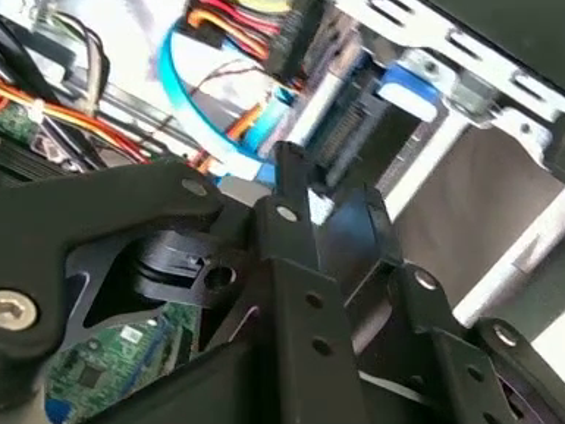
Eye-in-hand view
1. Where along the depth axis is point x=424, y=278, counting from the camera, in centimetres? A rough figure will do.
approximately 13 centimetres
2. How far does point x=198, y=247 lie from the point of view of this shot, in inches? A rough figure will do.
approximately 4 inches
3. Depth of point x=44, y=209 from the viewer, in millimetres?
approximately 86 millimetres
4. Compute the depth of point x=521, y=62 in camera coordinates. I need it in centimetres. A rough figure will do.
approximately 15 centimetres
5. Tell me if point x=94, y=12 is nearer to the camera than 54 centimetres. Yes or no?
yes
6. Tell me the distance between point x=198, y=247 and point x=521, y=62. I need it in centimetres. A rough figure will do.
approximately 10 centimetres
